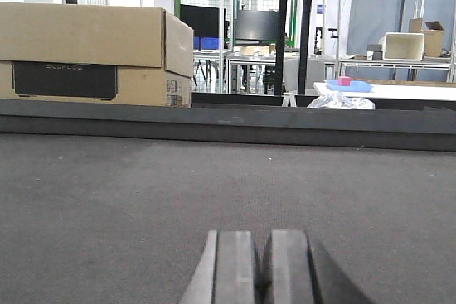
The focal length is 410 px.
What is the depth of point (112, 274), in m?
0.433
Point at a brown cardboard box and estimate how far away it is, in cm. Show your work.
Position in the image: (141, 46)
Opposite edges: (91, 101), (95, 6)
Span in the image = sqrt((95 - 91)^2 + (101 - 6)^2) = 95 px
Actual span ≈ 21.6 cm
Distance from the camera = focal length * actual span / span in the image = 410 * 21.6 / 95 = 93.2 cm
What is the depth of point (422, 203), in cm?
63.5
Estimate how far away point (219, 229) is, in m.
0.537
